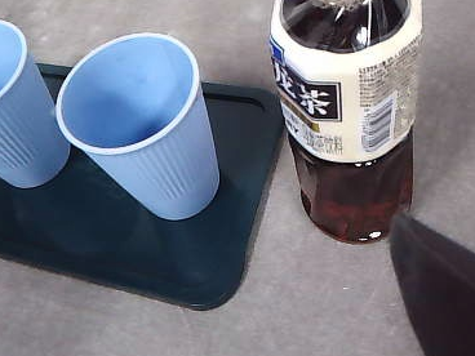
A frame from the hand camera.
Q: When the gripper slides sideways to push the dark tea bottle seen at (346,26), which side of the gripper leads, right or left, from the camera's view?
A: Right
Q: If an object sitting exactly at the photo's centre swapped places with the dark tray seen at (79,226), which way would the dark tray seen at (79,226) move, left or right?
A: Right
